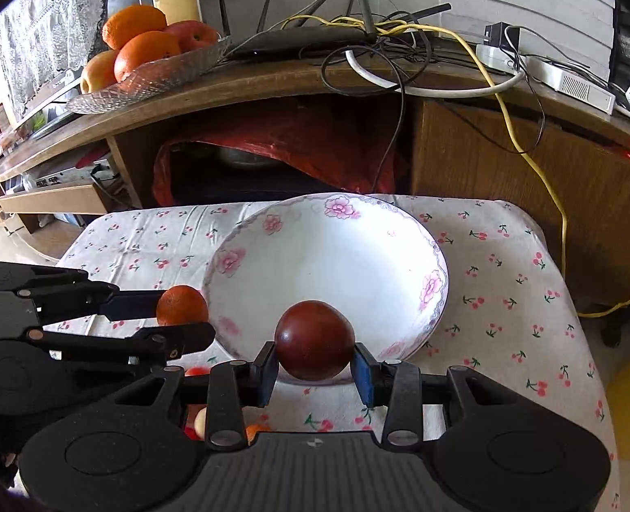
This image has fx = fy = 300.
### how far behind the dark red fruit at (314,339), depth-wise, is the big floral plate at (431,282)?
0.077 meters.

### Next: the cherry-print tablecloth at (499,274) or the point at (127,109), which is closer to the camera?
The cherry-print tablecloth at (499,274).

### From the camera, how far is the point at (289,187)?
0.398 meters.

